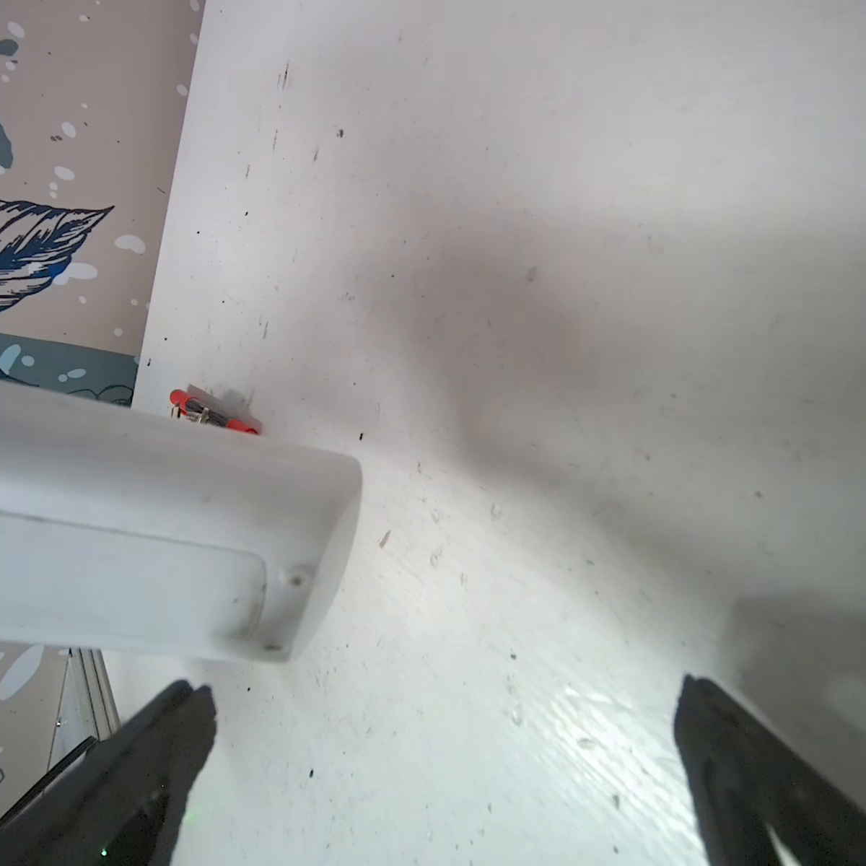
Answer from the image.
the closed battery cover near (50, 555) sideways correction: Left 6.3 centimetres.
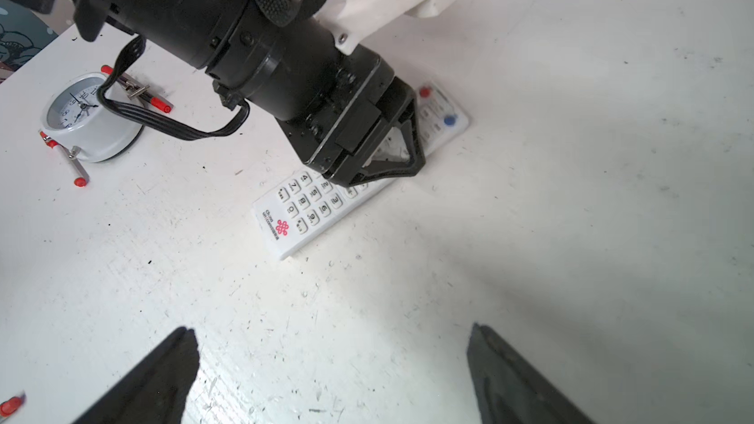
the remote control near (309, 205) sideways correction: Left 1.7 centimetres.
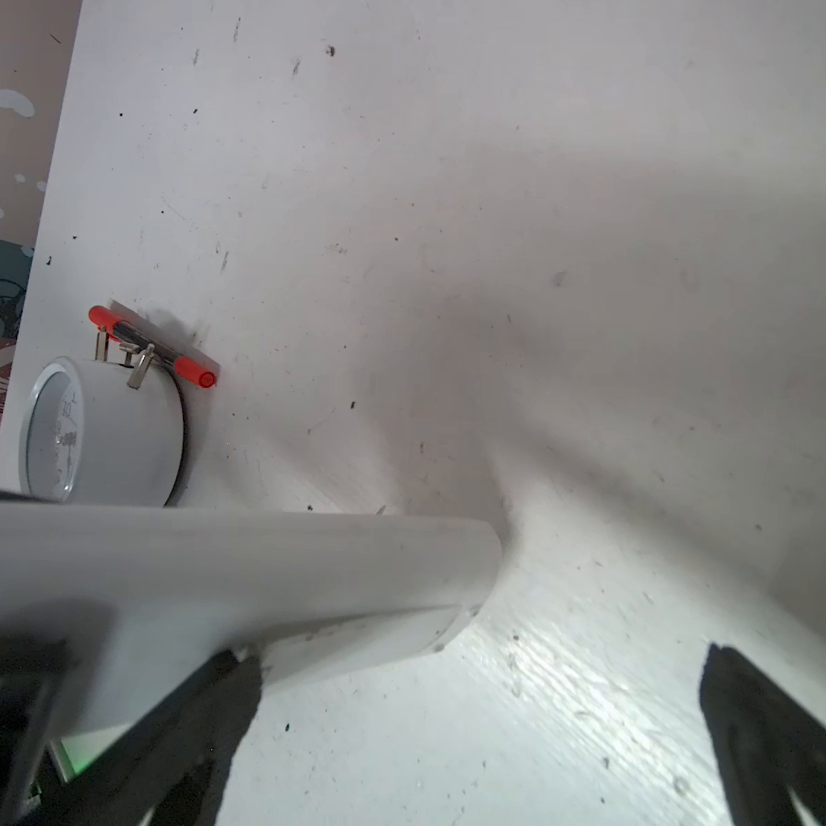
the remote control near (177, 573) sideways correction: Left 5.1 centimetres.
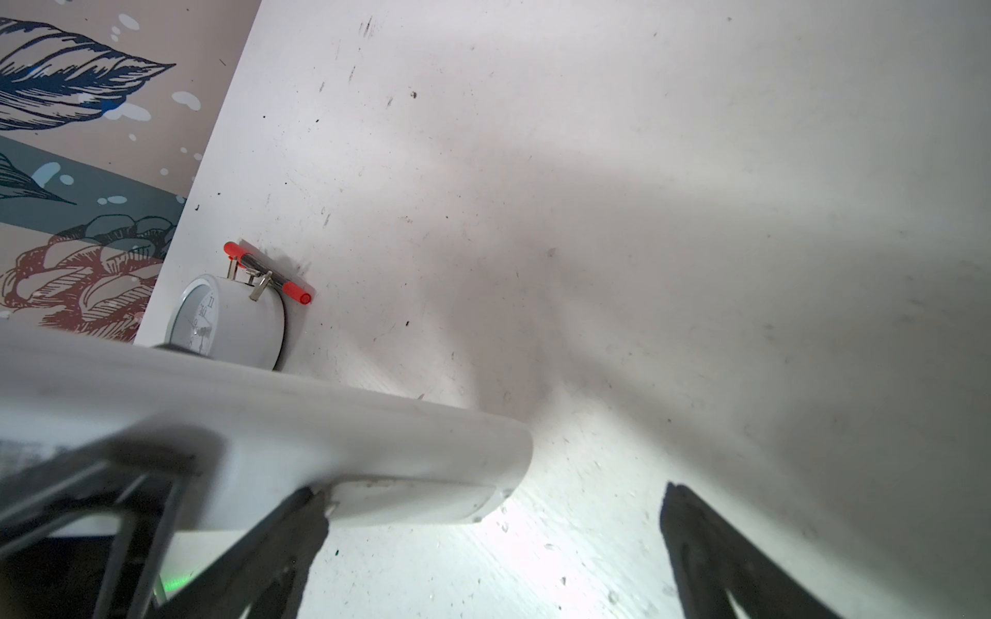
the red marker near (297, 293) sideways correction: Left 14.6 centimetres.
